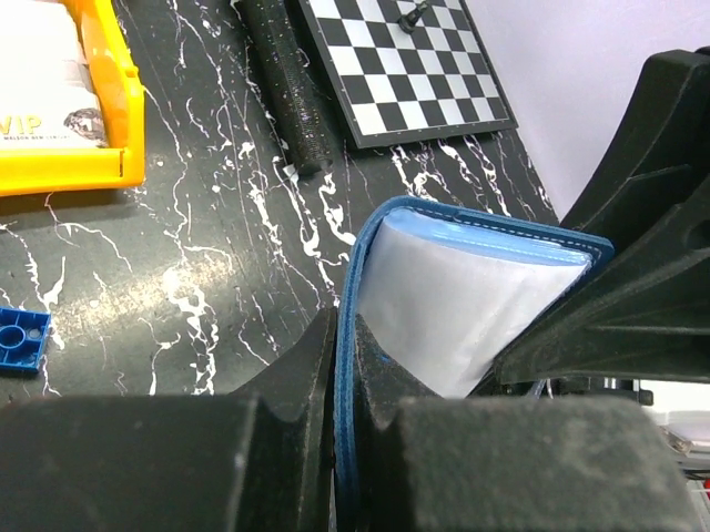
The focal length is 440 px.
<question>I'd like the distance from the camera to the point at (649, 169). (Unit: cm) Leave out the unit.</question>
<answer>14.9</answer>
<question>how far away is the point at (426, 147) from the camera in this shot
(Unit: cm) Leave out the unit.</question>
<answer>54.8</answer>
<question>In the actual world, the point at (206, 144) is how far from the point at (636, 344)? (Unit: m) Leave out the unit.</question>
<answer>0.354</answer>
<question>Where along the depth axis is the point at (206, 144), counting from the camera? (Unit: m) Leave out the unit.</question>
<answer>0.386</answer>
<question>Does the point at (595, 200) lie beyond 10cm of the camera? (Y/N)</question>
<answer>Y</answer>
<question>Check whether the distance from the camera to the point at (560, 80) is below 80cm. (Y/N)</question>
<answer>Y</answer>
